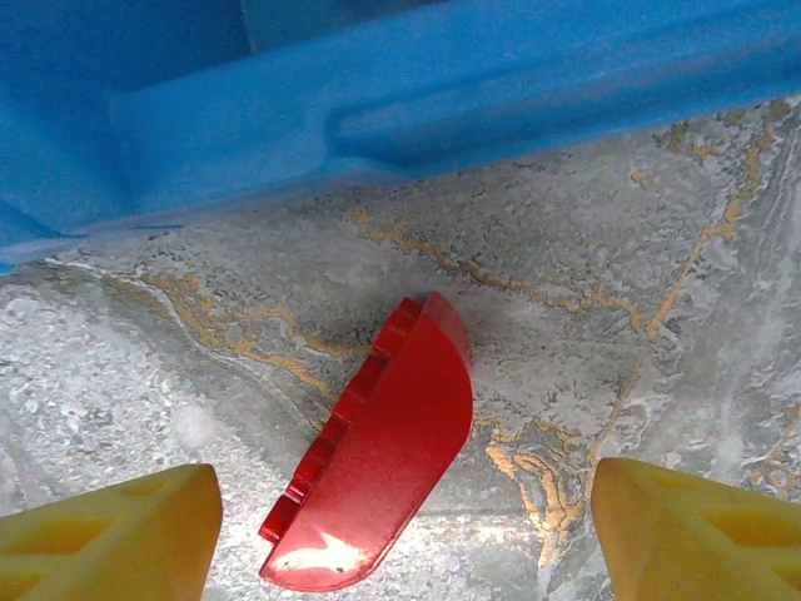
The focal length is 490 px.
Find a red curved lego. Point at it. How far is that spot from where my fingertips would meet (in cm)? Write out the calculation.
Where the fingertips would meet: pixel (407, 486), depth ≈ 9.3 cm
Red curved lego: pixel (382, 457), depth ≈ 8.9 cm
Ahead = object depth − fingertip depth = 8.9 − 9.3 = -0.4 cm
Right of the fingertips ≈ -0.5 cm
Down from the fingertips ≈ -0.7 cm
Distance = √(ahead² + right² + down²) = √((-0.4)² + (-0.5)² + (-0.7)²) = 0.9 cm
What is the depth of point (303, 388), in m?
0.12
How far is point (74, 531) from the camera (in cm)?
7.2
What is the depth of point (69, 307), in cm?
12.8
